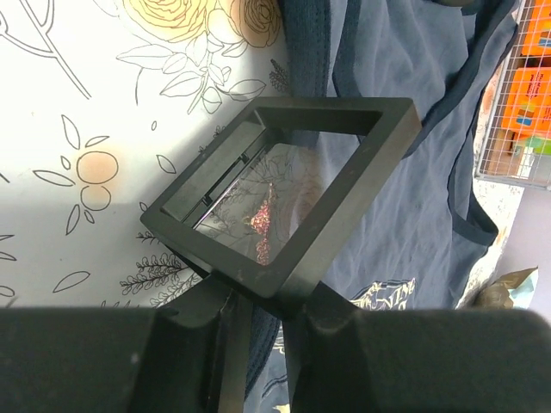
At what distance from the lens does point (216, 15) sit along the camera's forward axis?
0.401 feet

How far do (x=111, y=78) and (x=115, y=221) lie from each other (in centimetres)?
4.6

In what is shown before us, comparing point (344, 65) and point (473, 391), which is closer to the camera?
point (473, 391)

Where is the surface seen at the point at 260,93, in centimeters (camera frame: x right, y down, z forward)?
(-0.4, -5.0, 14.6)

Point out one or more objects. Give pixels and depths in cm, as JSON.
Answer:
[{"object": "reddish brooch", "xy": [263, 219], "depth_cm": 10.5}]

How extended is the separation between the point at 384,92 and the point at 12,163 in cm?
19.4

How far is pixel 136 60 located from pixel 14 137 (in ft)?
0.138

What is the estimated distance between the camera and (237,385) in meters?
0.088

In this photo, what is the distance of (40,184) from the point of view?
9.7 centimetres

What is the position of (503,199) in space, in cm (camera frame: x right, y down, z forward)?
(41.2, -1.8, 58.6)

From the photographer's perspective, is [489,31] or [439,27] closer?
[439,27]

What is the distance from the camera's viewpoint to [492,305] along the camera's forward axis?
22.69 inches

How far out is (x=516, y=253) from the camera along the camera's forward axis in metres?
0.751

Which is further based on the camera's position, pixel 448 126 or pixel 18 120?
pixel 448 126

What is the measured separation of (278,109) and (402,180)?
0.551 ft

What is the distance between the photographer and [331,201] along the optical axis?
0.278 ft

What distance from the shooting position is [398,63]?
8.22 inches

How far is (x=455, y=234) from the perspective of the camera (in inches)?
15.29
